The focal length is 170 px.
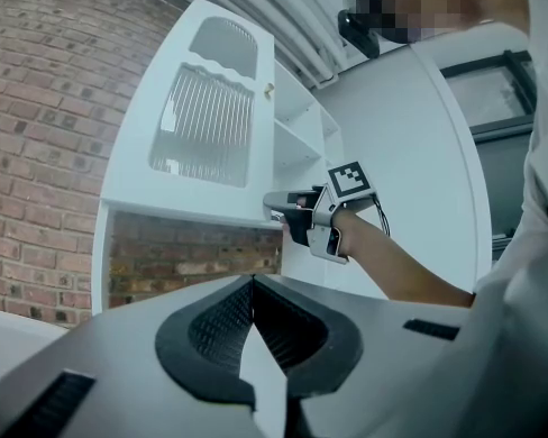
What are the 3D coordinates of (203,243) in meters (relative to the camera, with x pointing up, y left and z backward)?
(-0.099, 0.268, -0.624)

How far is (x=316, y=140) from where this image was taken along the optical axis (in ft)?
2.444

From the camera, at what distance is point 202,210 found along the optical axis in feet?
0.932

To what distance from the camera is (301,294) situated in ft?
0.289

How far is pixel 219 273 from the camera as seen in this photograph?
2.222ft

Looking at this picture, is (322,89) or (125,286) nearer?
(125,286)

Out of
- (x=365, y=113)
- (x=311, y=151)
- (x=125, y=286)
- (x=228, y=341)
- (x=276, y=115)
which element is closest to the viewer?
(x=228, y=341)

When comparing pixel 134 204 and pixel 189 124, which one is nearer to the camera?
pixel 134 204

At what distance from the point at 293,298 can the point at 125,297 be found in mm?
605

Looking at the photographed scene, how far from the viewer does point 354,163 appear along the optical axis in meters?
0.251

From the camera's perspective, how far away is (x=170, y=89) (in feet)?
0.736

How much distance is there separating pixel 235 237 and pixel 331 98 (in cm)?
153.2

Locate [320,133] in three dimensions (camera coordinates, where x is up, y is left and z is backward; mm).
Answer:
(406, -234, -747)

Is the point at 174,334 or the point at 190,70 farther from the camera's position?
the point at 190,70

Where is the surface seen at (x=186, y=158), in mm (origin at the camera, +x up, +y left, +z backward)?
(106, 156, -266)

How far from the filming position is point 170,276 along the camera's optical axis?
1.710 feet

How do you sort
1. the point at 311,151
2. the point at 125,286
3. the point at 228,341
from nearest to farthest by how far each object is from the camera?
1. the point at 228,341
2. the point at 125,286
3. the point at 311,151

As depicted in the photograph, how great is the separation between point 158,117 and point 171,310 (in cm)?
30.2

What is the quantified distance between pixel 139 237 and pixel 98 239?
324mm

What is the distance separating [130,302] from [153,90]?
60.0 cm

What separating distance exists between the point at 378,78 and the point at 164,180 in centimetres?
176.1

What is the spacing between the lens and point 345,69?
3.370 ft

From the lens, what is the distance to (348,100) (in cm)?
123.6
